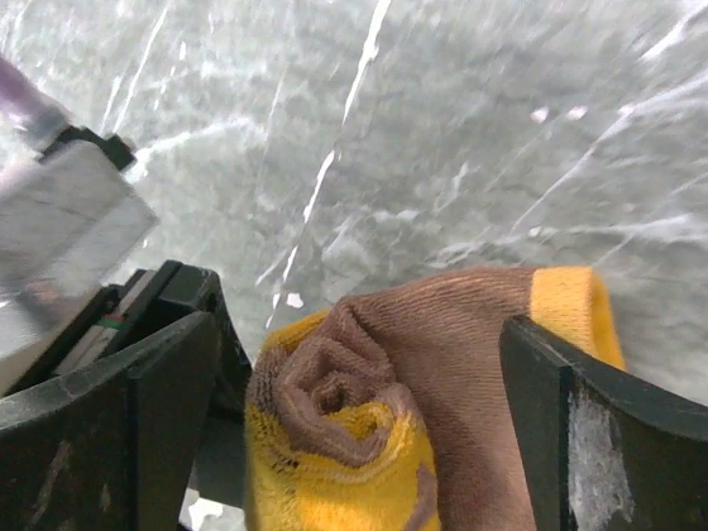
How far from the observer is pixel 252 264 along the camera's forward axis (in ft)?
0.80

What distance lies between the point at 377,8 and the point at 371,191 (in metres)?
0.06

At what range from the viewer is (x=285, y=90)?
221mm

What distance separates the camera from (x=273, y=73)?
224 millimetres

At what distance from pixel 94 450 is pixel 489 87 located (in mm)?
146

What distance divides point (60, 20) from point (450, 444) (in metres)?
0.31

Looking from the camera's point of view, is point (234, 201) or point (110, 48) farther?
point (110, 48)

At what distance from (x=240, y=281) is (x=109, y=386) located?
0.15 meters

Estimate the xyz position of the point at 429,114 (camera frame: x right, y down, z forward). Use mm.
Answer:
(26, -51, 185)

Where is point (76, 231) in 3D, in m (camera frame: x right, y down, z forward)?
(-0.052, -0.006, 0.106)

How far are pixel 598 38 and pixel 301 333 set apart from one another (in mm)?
126

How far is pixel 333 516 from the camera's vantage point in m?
0.14

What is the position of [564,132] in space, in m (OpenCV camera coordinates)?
(0.062, -0.039, 0.159)

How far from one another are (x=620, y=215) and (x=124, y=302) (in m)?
0.15

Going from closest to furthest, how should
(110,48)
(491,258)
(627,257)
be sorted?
1. (627,257)
2. (491,258)
3. (110,48)

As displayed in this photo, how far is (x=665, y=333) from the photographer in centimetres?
14.8

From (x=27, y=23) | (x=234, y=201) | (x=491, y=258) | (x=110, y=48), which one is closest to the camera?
(x=491, y=258)

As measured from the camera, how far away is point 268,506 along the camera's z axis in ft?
0.48

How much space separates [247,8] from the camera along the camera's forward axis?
22.9 cm

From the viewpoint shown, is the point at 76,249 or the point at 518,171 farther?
the point at 518,171

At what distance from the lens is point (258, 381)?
0.528ft

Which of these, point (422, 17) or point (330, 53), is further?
point (330, 53)

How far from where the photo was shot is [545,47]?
0.522 feet
